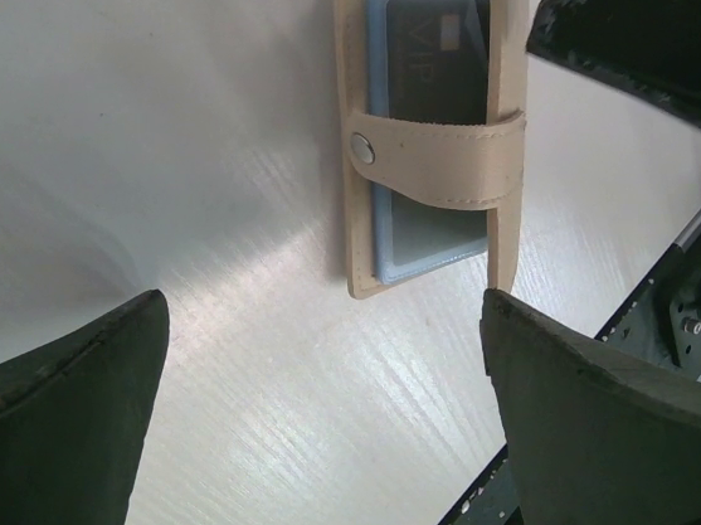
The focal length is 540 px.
How far ahead of the fingertips, along the approach axis, is the card holder seen at (x=449, y=165)? (in cm)
Answer:
1.7 centimeters
With respect to the gripper, is the card holder seen at (x=449, y=165) located on the left or on the right?
[A] left
[B] right
Answer:
B
